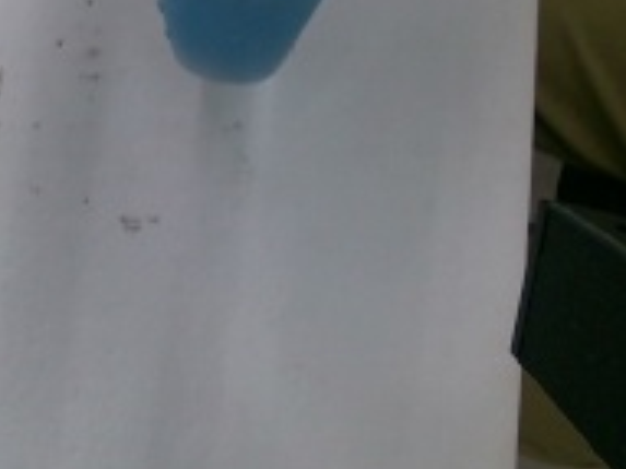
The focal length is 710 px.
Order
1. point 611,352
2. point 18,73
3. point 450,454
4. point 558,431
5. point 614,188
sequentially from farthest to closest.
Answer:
point 614,188 → point 558,431 → point 450,454 → point 18,73 → point 611,352

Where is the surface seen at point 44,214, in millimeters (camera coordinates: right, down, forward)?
(-113, -8, 286)

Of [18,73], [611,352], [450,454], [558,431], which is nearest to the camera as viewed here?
[611,352]

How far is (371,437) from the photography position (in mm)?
302

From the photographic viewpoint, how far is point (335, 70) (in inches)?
11.92

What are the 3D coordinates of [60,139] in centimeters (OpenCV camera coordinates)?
(-10.6, -4.0, 28.7)

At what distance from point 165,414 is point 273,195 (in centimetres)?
10.2

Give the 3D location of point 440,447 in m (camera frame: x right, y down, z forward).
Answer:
(0.050, 0.086, 0.306)

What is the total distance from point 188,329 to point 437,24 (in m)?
0.163

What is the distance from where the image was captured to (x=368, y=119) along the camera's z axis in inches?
11.98

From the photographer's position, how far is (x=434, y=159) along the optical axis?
30.8cm

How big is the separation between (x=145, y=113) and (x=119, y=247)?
5.8cm

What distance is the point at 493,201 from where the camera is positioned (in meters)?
0.311

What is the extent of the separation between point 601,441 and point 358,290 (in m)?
0.206

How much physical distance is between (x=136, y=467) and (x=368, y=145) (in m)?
0.165

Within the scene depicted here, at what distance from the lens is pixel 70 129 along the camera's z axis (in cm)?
28.8

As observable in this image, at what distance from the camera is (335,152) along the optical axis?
0.992 ft

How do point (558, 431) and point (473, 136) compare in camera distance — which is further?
point (558, 431)

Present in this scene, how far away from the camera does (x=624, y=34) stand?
17.98 inches

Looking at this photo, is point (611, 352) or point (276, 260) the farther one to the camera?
point (276, 260)

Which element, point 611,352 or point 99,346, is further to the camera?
point 99,346

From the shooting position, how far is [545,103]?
483 mm

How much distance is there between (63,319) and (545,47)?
33.3 cm
